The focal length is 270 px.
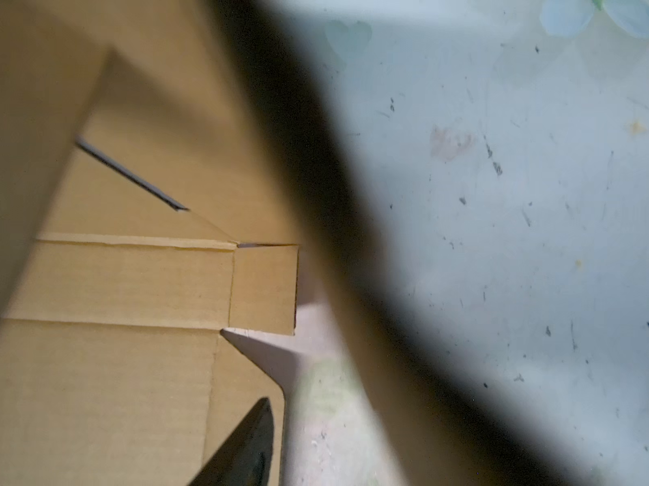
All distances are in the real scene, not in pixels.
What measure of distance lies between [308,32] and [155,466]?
275mm

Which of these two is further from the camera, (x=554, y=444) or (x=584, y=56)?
(x=584, y=56)

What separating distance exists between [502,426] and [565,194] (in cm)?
14.4

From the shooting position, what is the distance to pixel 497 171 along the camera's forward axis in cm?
17.4

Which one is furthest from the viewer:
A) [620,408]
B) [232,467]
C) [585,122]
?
[585,122]

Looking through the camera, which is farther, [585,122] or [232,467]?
[585,122]

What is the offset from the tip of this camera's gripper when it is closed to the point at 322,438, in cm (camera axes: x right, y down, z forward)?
(-1.1, 5.1, 6.1)

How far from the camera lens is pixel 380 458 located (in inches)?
5.86

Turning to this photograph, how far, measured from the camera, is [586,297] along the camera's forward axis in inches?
6.08

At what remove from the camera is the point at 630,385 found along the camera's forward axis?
14.3 cm

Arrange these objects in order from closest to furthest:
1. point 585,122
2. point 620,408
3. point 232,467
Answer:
point 232,467, point 620,408, point 585,122

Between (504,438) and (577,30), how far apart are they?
27.2 centimetres

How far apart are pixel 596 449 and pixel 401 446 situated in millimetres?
114

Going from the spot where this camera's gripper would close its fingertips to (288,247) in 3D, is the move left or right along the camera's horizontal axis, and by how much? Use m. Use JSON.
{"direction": "left", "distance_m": 0.031}

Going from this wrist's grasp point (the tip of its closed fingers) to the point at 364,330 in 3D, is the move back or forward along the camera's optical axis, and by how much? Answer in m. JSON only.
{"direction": "forward", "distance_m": 0.069}

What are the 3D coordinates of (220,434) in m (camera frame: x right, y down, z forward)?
(-0.057, 0.100, 0.157)

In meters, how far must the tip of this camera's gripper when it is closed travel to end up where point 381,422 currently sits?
0.077

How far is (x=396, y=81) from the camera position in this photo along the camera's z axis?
19.3cm

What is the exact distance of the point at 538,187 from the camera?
0.170 metres

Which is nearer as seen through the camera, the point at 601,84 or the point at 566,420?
the point at 566,420

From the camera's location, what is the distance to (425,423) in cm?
15.0

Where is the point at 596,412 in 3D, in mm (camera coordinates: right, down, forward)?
(161, 93, 142)

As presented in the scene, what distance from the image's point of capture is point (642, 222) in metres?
0.160

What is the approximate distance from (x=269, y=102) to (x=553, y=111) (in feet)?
0.653

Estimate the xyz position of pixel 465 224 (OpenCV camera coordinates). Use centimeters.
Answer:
(9.2, -1.1, 16.9)

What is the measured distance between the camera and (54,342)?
6.88 inches

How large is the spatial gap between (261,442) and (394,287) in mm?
104
